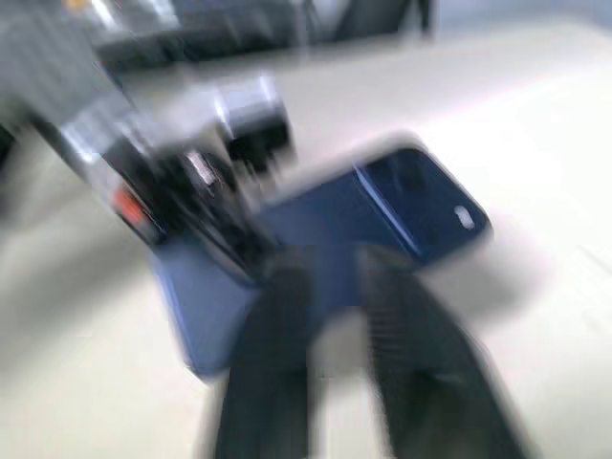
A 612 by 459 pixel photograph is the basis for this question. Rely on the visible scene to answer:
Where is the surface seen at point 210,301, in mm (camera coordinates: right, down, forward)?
(-42, 34, 174)

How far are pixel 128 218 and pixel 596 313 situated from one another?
27.3 centimetres

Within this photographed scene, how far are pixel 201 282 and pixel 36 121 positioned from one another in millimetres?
157

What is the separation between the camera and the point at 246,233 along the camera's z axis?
7.23 inches

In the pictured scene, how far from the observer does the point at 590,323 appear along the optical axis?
8.42 inches

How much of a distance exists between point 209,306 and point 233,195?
0.201 ft

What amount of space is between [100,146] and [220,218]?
0.315 ft

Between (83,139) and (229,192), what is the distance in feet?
0.339

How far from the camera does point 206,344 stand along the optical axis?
16.2cm

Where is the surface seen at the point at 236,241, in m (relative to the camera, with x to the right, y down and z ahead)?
(-0.031, 0.006, 0.182)

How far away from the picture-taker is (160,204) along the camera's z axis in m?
0.202

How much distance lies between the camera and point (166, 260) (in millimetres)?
188

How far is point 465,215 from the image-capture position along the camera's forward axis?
192mm

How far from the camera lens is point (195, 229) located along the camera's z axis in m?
0.191

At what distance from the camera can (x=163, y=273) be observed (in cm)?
18.5

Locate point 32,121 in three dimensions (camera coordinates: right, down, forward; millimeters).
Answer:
(-167, -66, 231)

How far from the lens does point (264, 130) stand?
218 millimetres

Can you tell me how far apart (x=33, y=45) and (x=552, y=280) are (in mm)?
336
